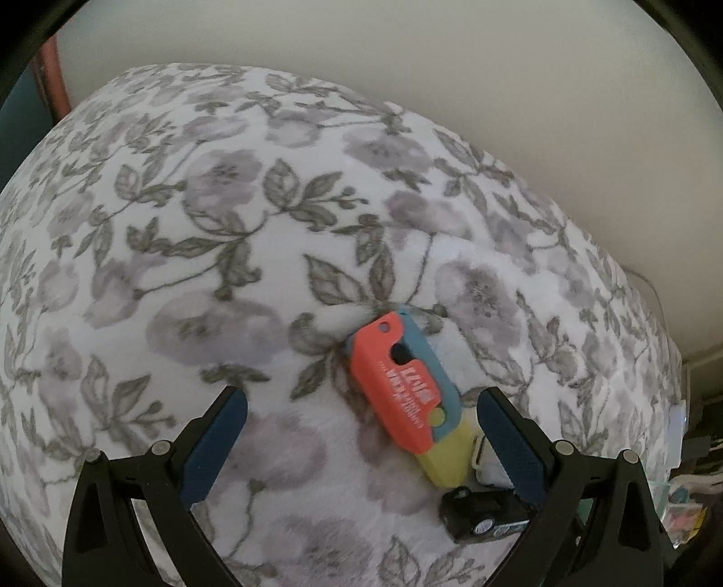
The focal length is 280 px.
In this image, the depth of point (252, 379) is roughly 0.13 m.
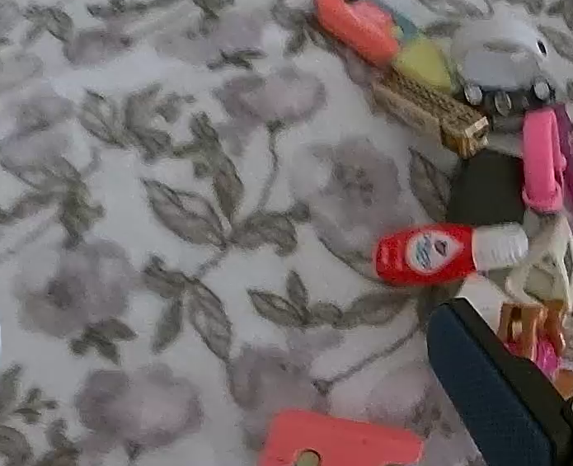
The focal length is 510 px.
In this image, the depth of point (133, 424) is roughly 0.23 m.
